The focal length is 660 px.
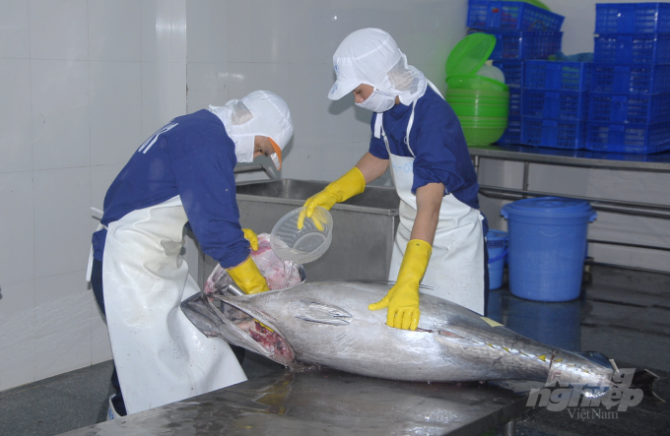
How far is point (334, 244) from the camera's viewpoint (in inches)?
132

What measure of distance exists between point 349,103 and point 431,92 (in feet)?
7.82

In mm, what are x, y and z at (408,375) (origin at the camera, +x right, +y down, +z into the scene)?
(236, 507, 2117)

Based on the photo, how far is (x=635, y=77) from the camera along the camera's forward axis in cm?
522

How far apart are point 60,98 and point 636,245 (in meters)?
4.46

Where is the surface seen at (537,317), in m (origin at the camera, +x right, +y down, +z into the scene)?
(1.45, 0.71, 4.71)

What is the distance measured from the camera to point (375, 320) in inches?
85.4

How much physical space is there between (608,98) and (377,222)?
3134 mm

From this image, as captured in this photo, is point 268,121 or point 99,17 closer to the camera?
point 268,121

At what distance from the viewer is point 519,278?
5.08 m

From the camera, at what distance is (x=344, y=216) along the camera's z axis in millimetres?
3277

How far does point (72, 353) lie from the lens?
3.68m

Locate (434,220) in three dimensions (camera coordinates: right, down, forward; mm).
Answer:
(356, 11, 2369)

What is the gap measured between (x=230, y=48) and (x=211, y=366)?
7.36 ft

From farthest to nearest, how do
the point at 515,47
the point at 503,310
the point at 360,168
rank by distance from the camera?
1. the point at 515,47
2. the point at 503,310
3. the point at 360,168

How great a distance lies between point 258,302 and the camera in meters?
2.26

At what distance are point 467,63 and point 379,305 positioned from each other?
404cm

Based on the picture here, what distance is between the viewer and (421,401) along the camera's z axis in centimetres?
195

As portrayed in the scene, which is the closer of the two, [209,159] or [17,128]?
[209,159]

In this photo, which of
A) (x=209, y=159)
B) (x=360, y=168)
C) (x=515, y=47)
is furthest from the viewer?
(x=515, y=47)

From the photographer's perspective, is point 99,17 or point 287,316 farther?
point 99,17

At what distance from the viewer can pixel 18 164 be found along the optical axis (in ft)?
10.9

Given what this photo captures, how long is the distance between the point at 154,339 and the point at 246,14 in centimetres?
243
